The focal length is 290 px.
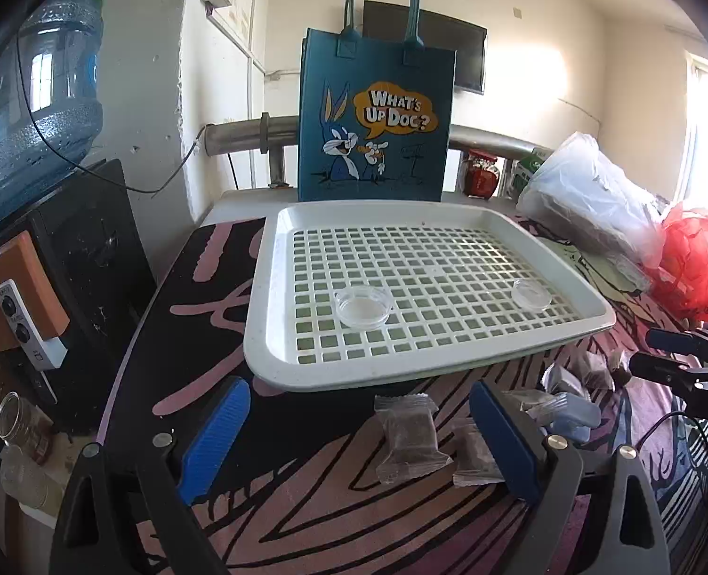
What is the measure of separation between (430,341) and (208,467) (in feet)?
0.527

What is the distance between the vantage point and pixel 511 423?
0.244ft

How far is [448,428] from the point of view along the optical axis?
5.96 inches

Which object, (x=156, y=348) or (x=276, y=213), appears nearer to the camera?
(x=156, y=348)

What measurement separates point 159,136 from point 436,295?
43.5 centimetres

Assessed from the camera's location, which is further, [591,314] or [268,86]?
[268,86]

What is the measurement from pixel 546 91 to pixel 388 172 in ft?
6.538

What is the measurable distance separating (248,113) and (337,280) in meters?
0.891

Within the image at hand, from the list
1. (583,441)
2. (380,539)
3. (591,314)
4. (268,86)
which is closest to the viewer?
(380,539)

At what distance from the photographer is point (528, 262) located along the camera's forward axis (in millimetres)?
306

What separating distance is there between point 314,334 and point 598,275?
41.7cm

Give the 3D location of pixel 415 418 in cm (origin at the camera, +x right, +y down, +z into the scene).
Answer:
(3.3, 6.9, 13.9)

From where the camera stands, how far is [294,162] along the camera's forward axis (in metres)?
0.518

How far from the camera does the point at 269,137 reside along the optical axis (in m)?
0.462

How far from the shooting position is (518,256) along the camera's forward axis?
315 mm

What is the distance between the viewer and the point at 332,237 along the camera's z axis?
12.53 inches

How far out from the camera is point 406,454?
123mm

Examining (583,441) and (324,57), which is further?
(324,57)

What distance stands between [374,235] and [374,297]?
0.382 ft

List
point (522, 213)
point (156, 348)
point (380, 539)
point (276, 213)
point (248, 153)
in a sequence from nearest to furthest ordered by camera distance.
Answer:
1. point (380, 539)
2. point (156, 348)
3. point (276, 213)
4. point (522, 213)
5. point (248, 153)

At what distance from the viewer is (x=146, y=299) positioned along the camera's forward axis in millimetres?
357

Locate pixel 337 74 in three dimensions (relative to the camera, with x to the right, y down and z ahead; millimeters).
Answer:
(-27, -332, 361)

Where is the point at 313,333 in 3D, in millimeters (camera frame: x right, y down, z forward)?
(-28, 31, 196)
